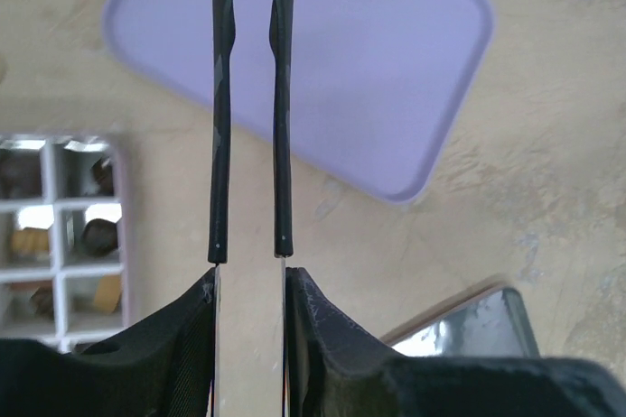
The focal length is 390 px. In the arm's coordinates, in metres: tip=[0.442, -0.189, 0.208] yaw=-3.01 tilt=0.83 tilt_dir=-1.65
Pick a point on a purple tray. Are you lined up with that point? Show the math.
Purple tray: pixel (391, 46)
Where the gripper would land if it went straight down: (220, 234)
Error right in the image ≈ 0.156 m
Error up in the image ≈ 0.172 m
Image right, in the arm's axes = (cos(yaw), sin(yaw)) = (cos(-3.01), sin(-3.01)) = (-0.991, -0.131)
Image up, in the arm's axes = (-sin(yaw), cos(yaw)) = (0.131, -0.991)
Move = error right × image right + error up × image up = 0.156 × (-0.991, -0.131) + 0.172 × (0.131, -0.991) = (-0.132, -0.191) m
New position = tip + move = (0.442, -0.189) + (-0.132, -0.191) = (0.310, -0.380) m
Length of the move = √((-0.132)² + (-0.191)²) = 0.232 m
Lined up (within 0.02 m)? 0.232 ≥ 0.02, so no
